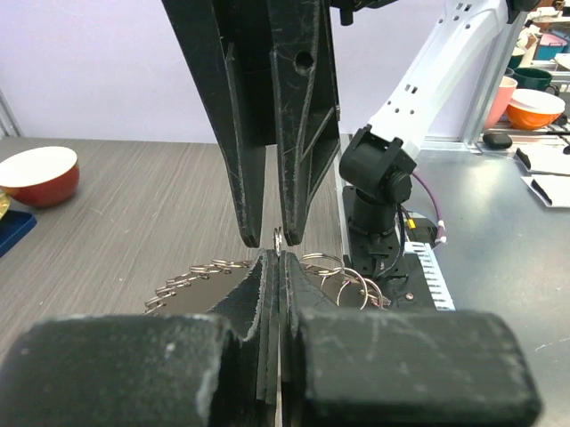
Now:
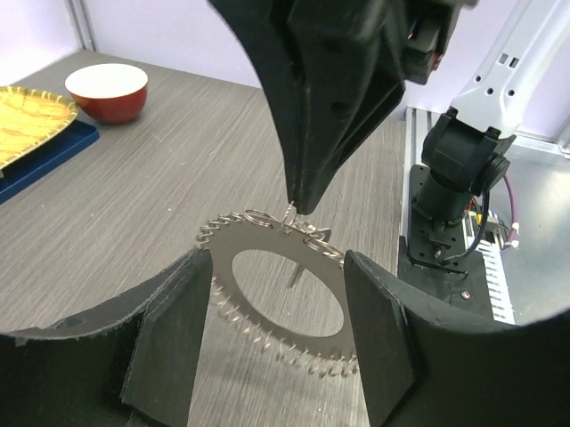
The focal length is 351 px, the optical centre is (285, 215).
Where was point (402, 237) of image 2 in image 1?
[345, 256]
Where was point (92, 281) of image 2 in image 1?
hidden
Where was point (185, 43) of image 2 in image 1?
[110, 113]
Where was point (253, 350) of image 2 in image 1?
hidden
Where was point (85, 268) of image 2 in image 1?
hidden
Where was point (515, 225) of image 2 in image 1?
[440, 222]
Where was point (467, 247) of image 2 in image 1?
[403, 252]
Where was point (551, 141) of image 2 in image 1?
[458, 141]
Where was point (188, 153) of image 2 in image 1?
[130, 220]
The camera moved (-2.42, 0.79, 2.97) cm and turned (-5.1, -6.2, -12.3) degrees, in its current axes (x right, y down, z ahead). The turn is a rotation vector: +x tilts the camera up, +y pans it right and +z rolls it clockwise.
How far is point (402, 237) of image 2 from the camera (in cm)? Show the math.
Same point in image 1: (345, 256)
Lens distortion: small
With the camera's turn undone = (345, 256) rotated by (5.1, 6.2, 12.3) degrees = (377, 241)
Disparity in x = 377 − 402 = -25 px
Pixels from centre = 377 − 285 = 92 px
Depth = (focal length × move right − pixels from centre × move ahead) / disparity = (351 × (-2.42) − 92 × 2.97) / (-25) = (-849.42 − 273.24) / (-25) = -1122.66 / (-25) = 44.9 cm
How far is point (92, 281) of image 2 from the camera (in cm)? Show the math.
Same point in image 1: hidden, so can't triangulate
Estimated depth ≈ 36.0 cm
